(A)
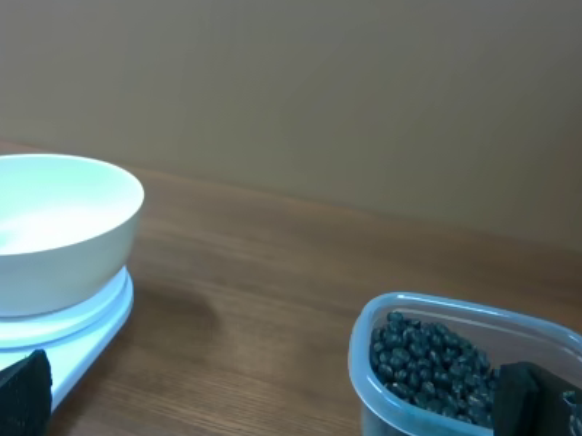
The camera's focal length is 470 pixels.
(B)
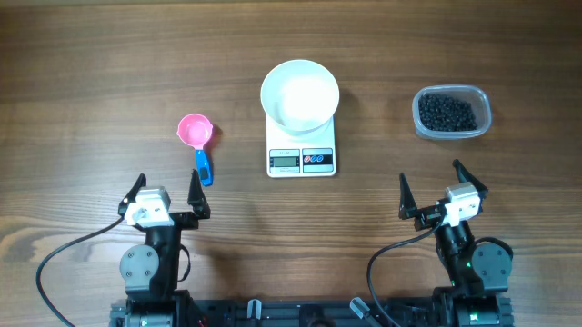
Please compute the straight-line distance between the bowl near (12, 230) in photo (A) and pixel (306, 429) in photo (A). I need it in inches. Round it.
Best guess: 11 inches.
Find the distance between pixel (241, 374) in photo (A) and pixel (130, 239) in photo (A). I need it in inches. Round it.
They're about 5 inches apart.
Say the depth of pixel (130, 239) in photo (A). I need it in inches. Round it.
Somewhere near 13 inches.
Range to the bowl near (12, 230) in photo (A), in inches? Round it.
15 inches.
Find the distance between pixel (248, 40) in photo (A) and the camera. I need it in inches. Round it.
Maybe 23 inches.
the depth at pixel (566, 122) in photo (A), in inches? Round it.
Roughly 21 inches.
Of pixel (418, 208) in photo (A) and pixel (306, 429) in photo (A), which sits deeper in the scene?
Pixel (418, 208) in photo (A) is deeper.
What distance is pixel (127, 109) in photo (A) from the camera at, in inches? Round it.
It's 25 inches away.
